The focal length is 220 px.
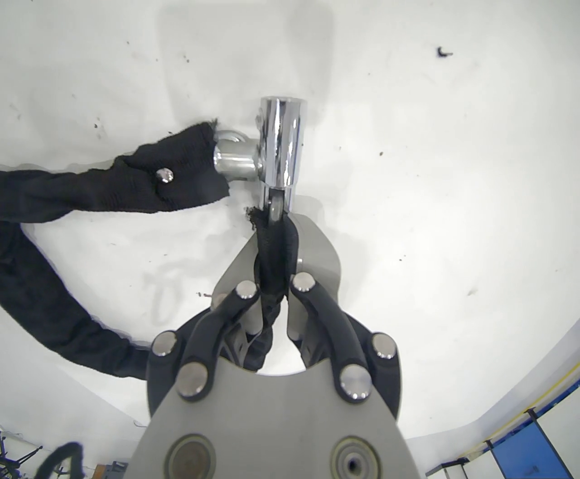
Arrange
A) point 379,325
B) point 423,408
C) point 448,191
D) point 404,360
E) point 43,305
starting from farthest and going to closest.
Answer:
point 423,408
point 404,360
point 379,325
point 43,305
point 448,191

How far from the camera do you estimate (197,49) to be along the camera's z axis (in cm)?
8.1

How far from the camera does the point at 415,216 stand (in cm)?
12.3

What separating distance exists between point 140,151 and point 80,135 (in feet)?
0.101

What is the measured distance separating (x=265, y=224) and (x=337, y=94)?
6.5cm

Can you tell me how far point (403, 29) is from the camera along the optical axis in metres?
0.077

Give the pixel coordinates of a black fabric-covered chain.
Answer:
(68, 190)

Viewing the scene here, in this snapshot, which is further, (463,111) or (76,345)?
(76,345)

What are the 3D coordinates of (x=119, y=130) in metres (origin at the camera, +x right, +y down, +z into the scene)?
(-0.070, -0.045, 0.096)

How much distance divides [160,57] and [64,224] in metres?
0.108

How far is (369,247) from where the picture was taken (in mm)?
135

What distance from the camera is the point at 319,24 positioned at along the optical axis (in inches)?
3.04

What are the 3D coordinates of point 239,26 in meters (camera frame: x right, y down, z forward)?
(-0.013, -0.076, 0.077)

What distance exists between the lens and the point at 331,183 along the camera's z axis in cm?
11.2

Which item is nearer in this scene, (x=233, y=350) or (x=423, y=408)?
(x=233, y=350)

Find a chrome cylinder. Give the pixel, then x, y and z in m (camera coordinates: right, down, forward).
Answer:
(278, 142), at (0.001, -0.033, 0.082)

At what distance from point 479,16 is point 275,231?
0.124 m

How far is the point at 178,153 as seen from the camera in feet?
0.304

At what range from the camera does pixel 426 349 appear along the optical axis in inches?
8.18
